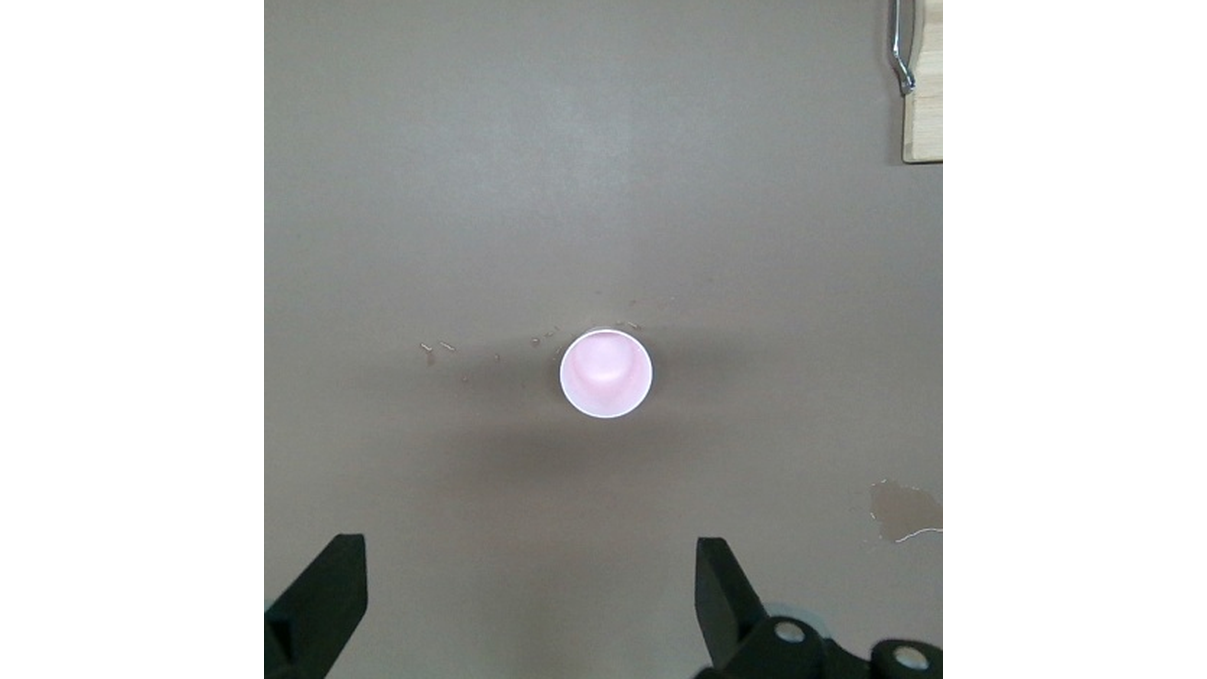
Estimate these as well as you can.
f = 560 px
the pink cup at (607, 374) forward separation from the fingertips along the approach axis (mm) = 365
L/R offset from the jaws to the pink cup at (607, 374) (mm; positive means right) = 45
